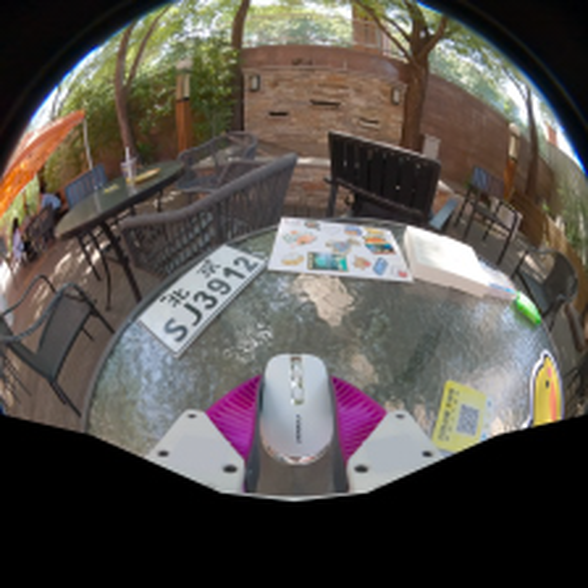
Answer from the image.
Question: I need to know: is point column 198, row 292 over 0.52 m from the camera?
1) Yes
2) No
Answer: 2) No

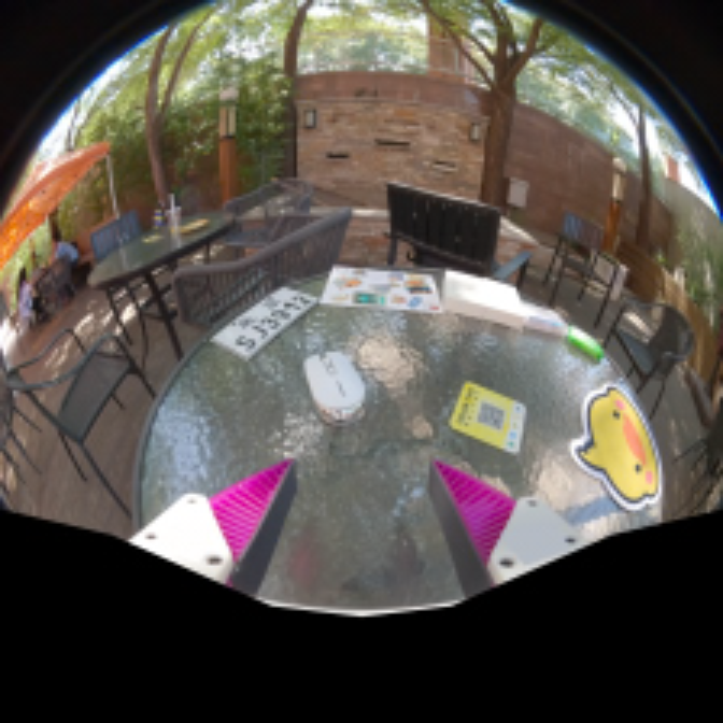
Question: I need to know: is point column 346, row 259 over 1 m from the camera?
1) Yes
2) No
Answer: 1) Yes

